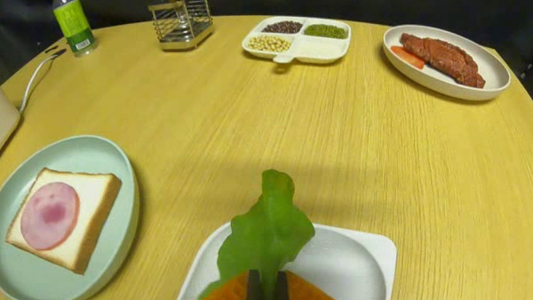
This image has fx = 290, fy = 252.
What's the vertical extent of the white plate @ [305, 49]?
2.1 centimeters
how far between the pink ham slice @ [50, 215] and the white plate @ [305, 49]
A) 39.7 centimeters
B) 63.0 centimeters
A)
